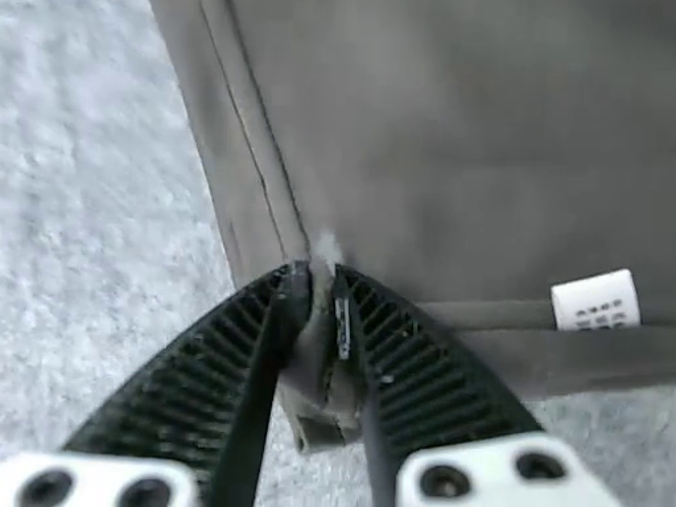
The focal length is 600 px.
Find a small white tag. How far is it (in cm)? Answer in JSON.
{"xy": [594, 299], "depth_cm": 15.4}
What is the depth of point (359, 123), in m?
0.151
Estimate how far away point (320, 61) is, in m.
0.150
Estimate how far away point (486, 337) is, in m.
0.154
